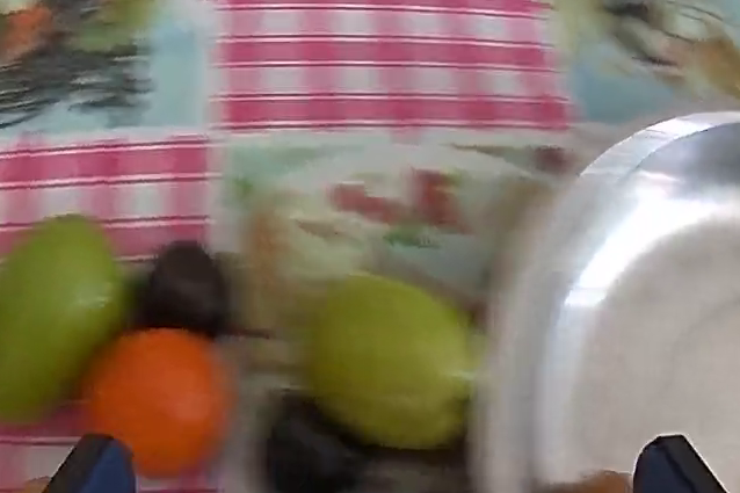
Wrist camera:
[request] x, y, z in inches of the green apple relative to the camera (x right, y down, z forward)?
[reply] [0.1, 1.0, 6.4]
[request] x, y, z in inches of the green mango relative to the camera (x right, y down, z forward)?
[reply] [-3.1, 0.7, 6.3]
